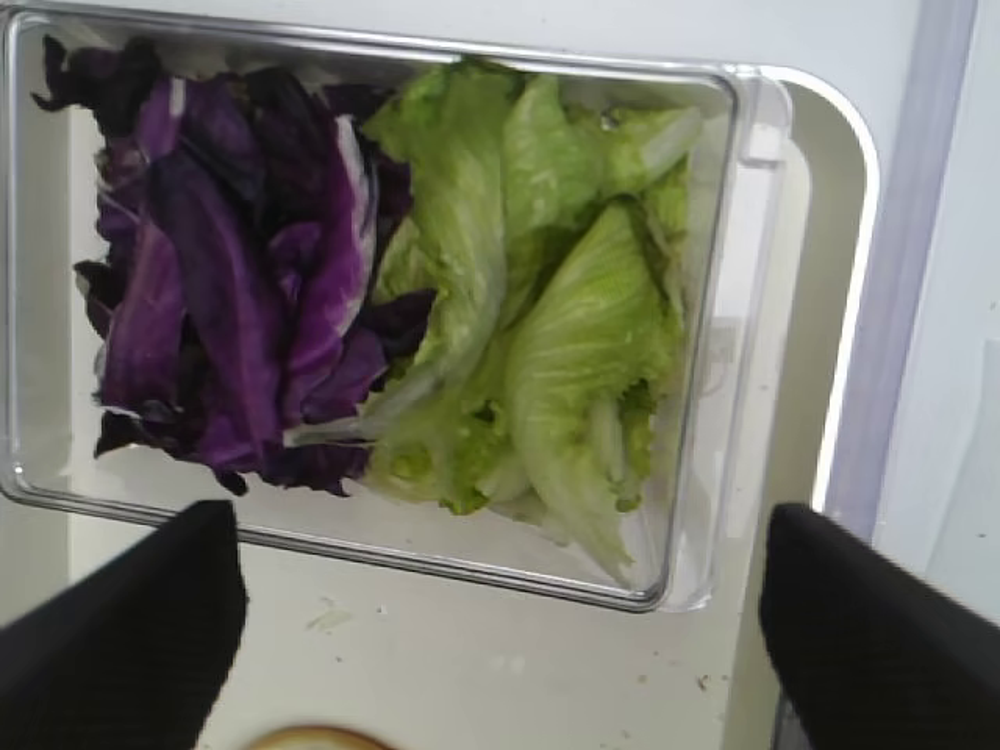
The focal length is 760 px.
> Would the gripper have to move left or right to meet the lettuce @ (546, 311)? Answer in a sentence.
The lateral correction needed for the lettuce @ (546, 311) is to the right.
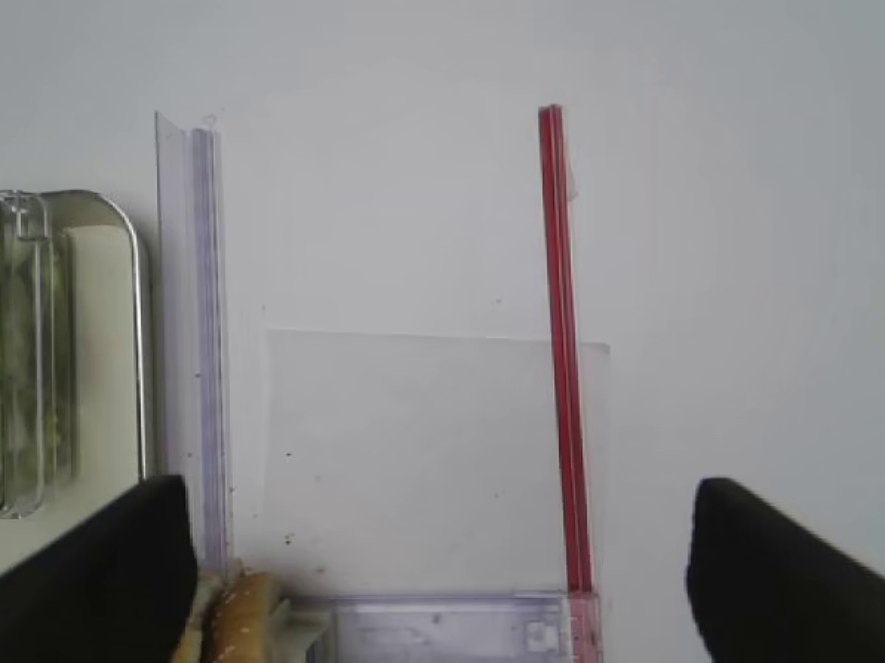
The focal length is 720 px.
> Would the gripper have to move left or right to meet the sesame buns @ (224, 653)? Answer in a sentence.
The lateral correction needed for the sesame buns @ (224, 653) is to the left.
